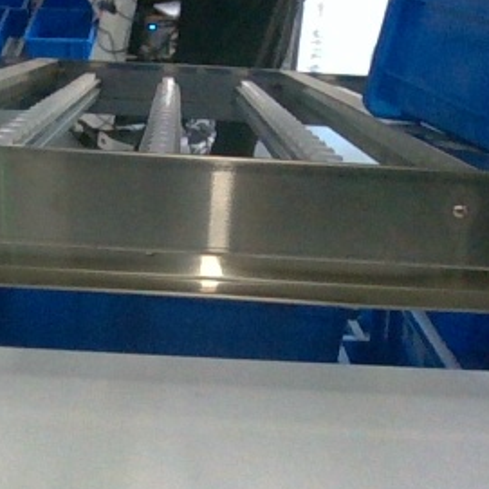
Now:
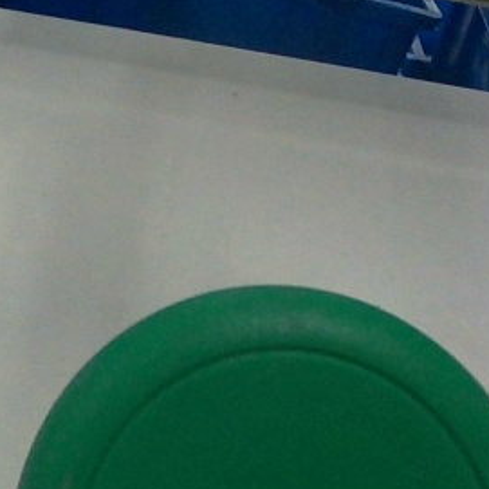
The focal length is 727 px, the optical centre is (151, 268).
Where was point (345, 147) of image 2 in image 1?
[290, 423]
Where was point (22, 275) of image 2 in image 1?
out of view
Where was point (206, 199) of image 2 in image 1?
[184, 479]
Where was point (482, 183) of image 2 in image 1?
[404, 439]
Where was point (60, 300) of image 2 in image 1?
out of view
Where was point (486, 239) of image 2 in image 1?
[414, 484]
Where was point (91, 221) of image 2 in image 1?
out of view
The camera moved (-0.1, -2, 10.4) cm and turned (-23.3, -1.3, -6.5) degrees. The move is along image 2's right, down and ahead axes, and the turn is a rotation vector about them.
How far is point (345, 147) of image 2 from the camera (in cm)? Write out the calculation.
Same point in image 1: (290, 423)
Lens distortion: small
Without the rotation = (290, 423) rotated by (23.3, 1.3, 6.5) degrees = (305, 140)
Disparity in x = 305 - 345 = -40 px
Pixels from centre = 305 - 151 = 154 px
Depth = (focal length * move right - pixels from centre * move ahead) / disparity = (727 * (-0.1) - 154 * 10.4) / (-40) = (-72.7 - 1601.6) / (-40) = -1674.3 / (-40) = 41.9 cm
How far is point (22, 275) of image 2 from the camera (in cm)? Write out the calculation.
Same point in image 1: out of view, so can't triangulate
Depth: about 33.1 cm
